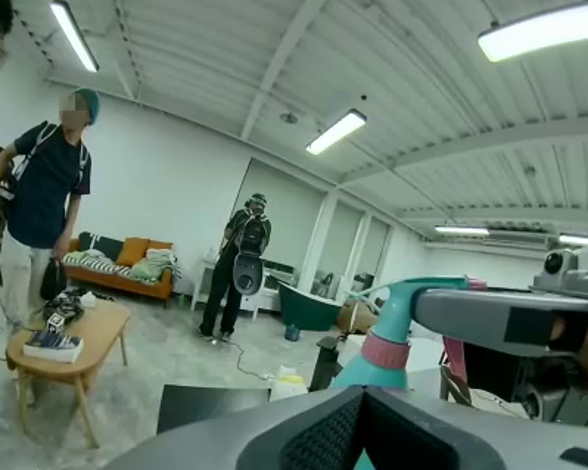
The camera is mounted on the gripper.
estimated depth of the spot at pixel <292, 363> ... 2.14 metres
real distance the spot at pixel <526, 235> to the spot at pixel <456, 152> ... 2.54 metres
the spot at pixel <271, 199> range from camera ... 3.97 metres
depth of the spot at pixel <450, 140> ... 2.02 metres
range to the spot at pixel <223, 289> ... 2.40 metres
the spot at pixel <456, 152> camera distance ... 1.92 metres
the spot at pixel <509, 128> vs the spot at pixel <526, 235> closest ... The spot at pixel <509, 128>
